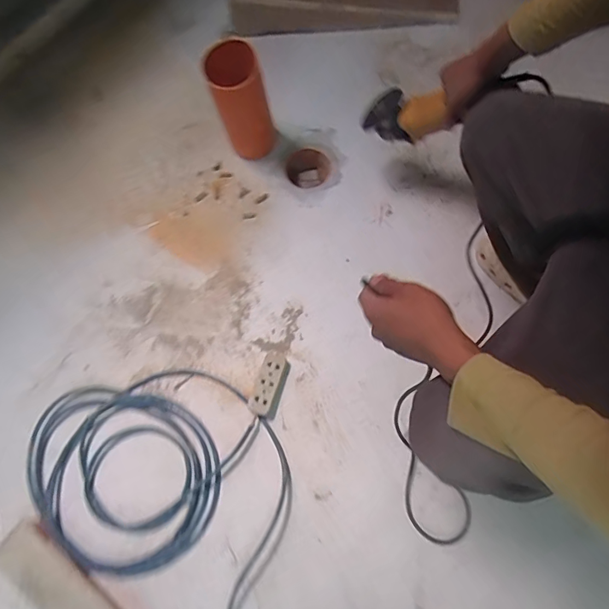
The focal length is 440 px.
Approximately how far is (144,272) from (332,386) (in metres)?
0.450

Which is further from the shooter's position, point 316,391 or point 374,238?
point 374,238

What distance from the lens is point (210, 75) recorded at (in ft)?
2.626

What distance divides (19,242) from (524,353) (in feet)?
3.022

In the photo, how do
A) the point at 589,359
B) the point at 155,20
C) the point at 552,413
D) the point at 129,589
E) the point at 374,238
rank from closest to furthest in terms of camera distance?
the point at 552,413, the point at 589,359, the point at 129,589, the point at 374,238, the point at 155,20

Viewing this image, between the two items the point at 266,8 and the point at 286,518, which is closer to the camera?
the point at 286,518

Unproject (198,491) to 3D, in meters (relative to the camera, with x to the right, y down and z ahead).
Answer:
(-0.185, 0.326, 0.763)

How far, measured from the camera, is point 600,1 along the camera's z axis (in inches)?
21.22

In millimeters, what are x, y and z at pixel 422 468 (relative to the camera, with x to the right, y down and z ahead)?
(208, 289, 772)

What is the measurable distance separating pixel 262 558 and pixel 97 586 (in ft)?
0.901

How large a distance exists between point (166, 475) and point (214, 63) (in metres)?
0.753

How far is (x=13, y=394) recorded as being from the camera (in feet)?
2.712

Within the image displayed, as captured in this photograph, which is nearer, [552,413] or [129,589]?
[552,413]

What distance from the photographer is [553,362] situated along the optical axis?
1.349 feet

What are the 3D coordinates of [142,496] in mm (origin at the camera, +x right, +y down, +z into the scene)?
(-285, 339, 771)

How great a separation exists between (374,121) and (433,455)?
2.038 feet

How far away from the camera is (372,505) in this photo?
2.488ft

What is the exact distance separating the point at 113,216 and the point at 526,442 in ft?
2.918

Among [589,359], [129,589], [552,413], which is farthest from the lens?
[129,589]

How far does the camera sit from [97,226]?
36.84 inches

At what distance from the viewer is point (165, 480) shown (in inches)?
30.57

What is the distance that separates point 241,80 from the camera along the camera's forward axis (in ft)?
2.627

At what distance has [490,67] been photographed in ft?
2.147
